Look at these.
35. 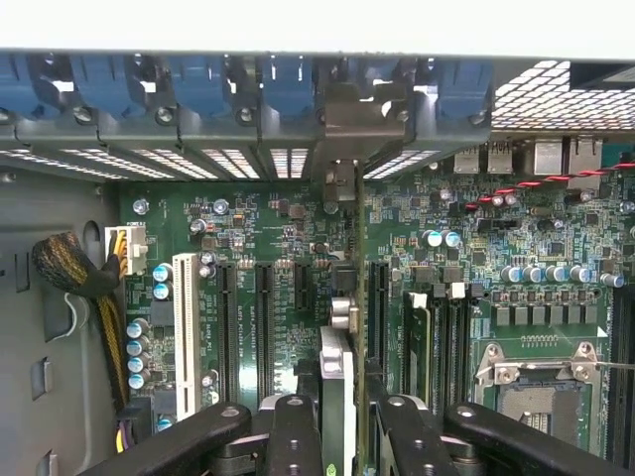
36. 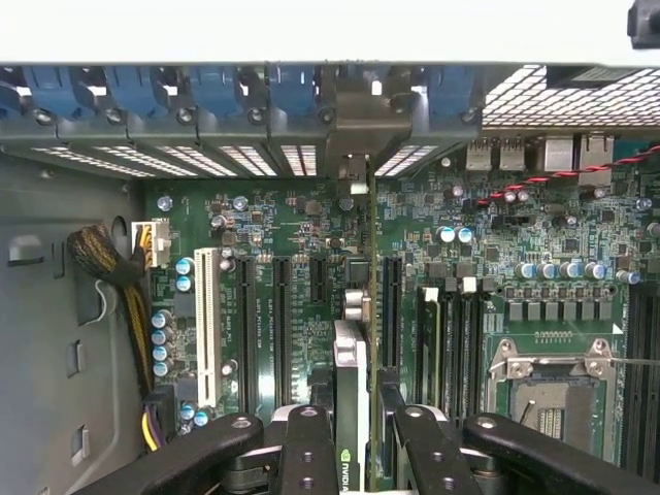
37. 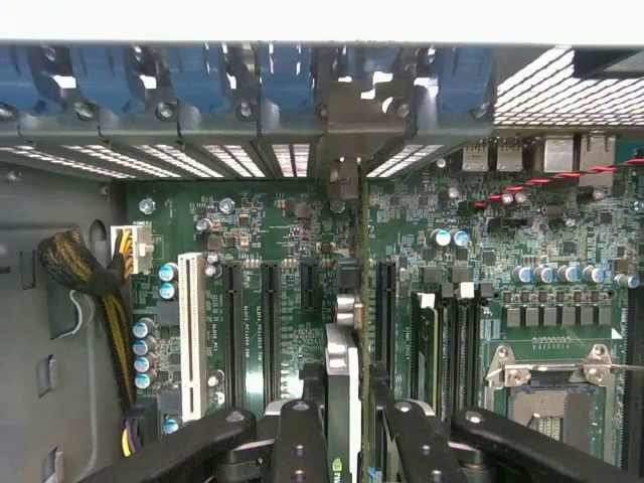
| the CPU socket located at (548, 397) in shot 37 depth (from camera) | 22.1 cm |
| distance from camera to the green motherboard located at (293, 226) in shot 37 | 21.4 cm |
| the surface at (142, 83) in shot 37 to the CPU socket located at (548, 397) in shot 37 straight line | 24.7 cm |
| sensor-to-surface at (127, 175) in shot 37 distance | 18.2 cm |
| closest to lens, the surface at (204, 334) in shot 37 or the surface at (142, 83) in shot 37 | the surface at (142, 83) in shot 37 |
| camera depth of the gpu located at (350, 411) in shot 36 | 14.0 cm |
